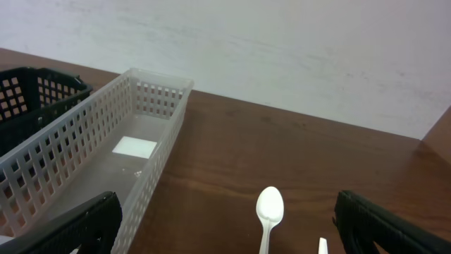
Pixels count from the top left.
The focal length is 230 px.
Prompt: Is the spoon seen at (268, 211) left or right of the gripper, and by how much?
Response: About 6.1 centimetres to the right, I think.

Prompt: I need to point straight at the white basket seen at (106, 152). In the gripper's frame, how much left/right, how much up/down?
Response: The alignment correction needed for the white basket seen at (106, 152) in the gripper frame is 18.0 centimetres to the left and 11.0 centimetres down.

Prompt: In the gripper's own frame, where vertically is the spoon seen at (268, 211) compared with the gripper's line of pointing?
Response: About 16.3 centimetres down.

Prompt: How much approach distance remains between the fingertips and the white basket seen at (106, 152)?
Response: The white basket seen at (106, 152) is 22.6 centimetres ahead.

